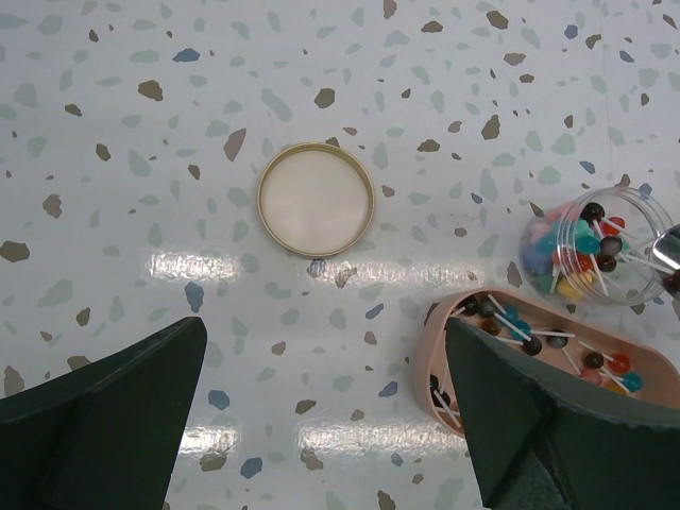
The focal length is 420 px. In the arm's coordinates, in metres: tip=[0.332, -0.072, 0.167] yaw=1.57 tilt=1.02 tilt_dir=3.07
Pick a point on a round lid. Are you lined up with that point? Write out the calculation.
Round lid: at (315, 193)
Where the gripper would land if lowered straight down: (306, 328)
Gap right in the image ≈ 0.003 m
Gap up in the image ≈ 0.100 m
Image right, in the arm's axes = (cos(yaw), sin(yaw)) = (cos(1.57), sin(1.57)) = (0.001, 1.000)
Image up, in the arm's axes = (-sin(yaw), cos(yaw)) = (-1.000, 0.001)
Move = gap right * image right + gap up * image up = 0.003 * (0.001, 1.000) + 0.100 * (-1.000, 0.001) = (-0.100, 0.003) m
Target = tip + move = (0.332, -0.072) + (-0.100, 0.003) = (0.232, -0.069) m
Length of the move = sqrt((-0.100)^2 + 0.003^2) = 0.100 m
Lined up (within 0.02 m)? 0.100 >= 0.02, so no
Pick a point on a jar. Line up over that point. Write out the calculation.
Jar: at (584, 252)
Where the gripper would land if lowered straight down: (306, 328)
Gap right in the image ≈ 0.198 m
Gap up in the image ≈ 0.055 m
Image right, in the arm's axes = (cos(yaw), sin(yaw)) = (cos(1.57), sin(1.57)) = (0.001, 1.000)
Image up, in the arm's axes = (-sin(yaw), cos(yaw)) = (-1.000, 0.001)
Move = gap right * image right + gap up * image up = 0.198 * (0.001, 1.000) + 0.055 * (-1.000, 0.001) = (-0.055, 0.198) m
Target = tip + move = (0.332, -0.072) + (-0.055, 0.198) = (0.277, 0.126) m
Length of the move = sqrt((-0.055)^2 + 0.198^2) = 0.205 m
Lined up before the move (within 0.02 m)? 0.205 >= 0.02, so no
